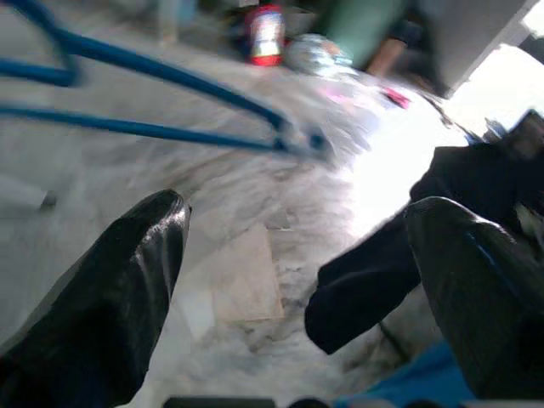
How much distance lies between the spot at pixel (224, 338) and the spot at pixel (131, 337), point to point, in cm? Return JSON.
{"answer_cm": 89.5}
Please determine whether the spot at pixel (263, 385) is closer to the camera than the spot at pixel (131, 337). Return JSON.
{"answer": false}
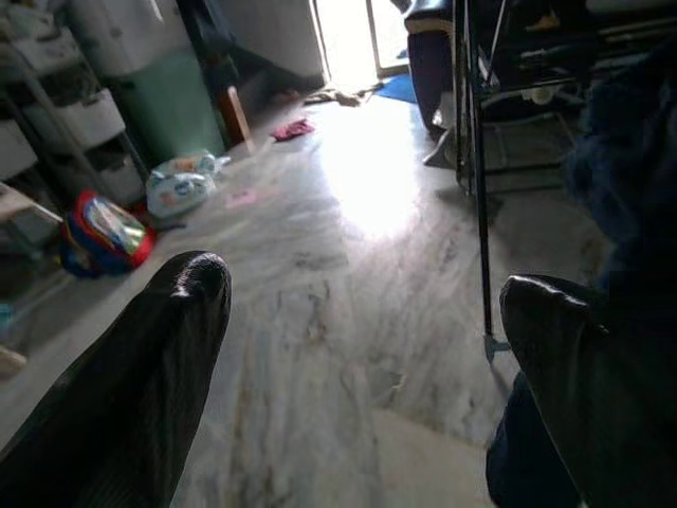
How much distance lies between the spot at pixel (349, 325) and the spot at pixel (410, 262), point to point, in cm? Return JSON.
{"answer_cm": 27.2}
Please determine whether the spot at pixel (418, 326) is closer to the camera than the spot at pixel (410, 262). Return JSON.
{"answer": true}
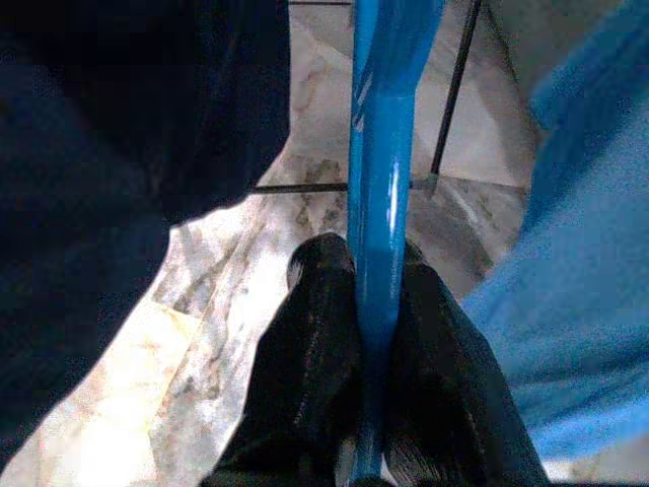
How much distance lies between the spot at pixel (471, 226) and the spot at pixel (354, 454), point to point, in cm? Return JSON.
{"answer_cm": 90.3}
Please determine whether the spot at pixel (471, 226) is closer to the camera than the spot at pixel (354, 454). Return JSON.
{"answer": false}
